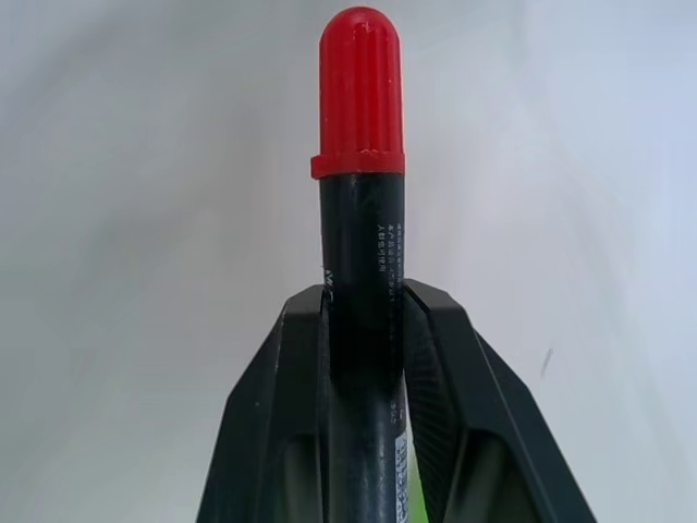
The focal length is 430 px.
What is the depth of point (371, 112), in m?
0.084
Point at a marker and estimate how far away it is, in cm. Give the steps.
Position in the image: (359, 163)
Edge pixels: (324, 265), (402, 265)
Size in pixels = 402 - 324 = 78 px
Physical size ~ 1.6 cm
Distance from the camera = focal length * physical size / size in pixels = 430 * 1.6 / 78 = 8.8 cm
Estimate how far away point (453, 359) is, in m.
0.066
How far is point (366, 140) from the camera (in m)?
0.083
